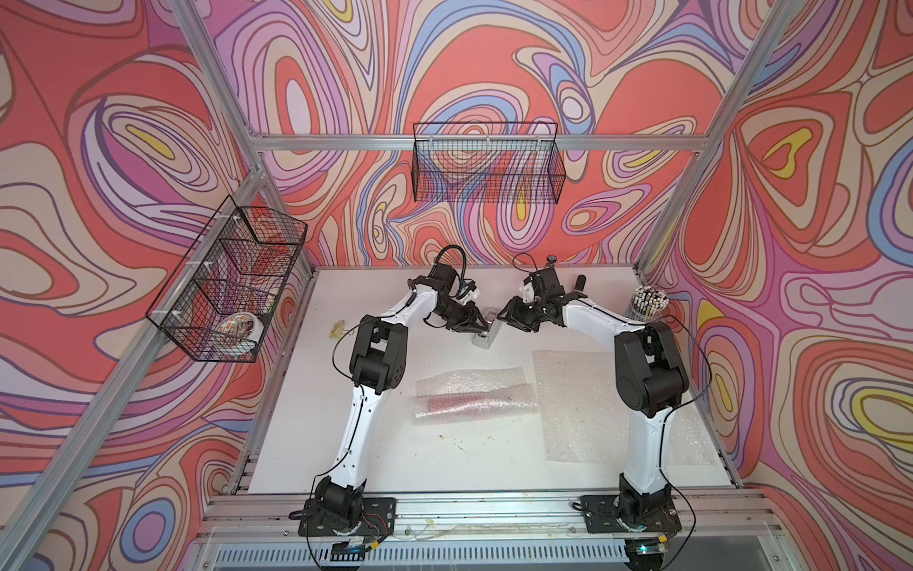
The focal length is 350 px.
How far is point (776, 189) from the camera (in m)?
0.729
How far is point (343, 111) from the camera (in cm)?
87.2
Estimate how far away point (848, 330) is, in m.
0.594
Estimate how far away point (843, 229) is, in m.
0.603
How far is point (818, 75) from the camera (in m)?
0.651
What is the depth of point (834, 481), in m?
0.622
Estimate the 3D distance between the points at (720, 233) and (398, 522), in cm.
103.5
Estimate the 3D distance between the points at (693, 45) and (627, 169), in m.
0.298
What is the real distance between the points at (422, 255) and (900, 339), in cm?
108.4
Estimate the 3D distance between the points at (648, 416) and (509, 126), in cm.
75.3
